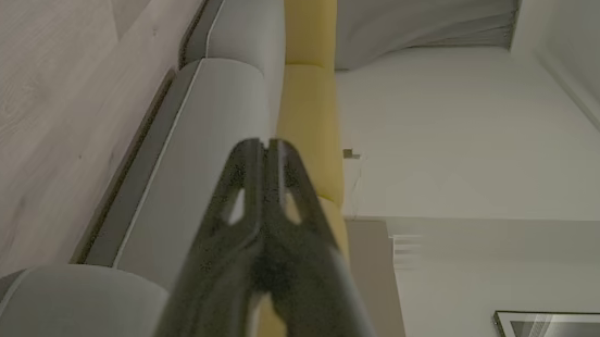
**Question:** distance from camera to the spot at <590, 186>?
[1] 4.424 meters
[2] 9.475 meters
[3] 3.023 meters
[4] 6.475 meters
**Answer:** 3

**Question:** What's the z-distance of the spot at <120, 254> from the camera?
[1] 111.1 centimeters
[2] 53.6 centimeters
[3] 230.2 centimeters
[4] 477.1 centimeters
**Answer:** 1

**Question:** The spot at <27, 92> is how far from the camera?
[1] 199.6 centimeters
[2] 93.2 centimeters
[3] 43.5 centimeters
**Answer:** 2

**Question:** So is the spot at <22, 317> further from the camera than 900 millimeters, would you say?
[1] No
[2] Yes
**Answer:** 1

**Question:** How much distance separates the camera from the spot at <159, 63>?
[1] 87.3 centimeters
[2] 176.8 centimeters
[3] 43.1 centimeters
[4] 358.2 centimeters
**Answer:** 2

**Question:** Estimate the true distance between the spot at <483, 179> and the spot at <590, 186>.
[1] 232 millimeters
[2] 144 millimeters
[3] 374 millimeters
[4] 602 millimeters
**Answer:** 4

